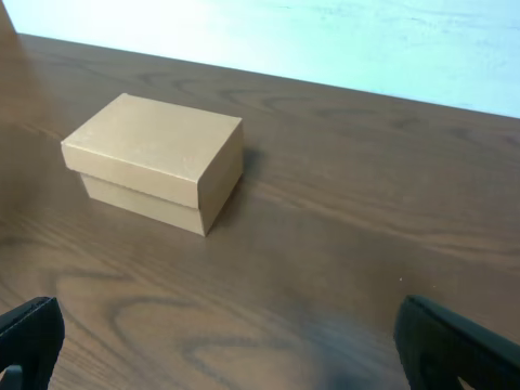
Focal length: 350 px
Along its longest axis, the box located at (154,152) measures 22.3 cm.
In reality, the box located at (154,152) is 15.9 cm wide.
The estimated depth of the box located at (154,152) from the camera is 42.3 cm.
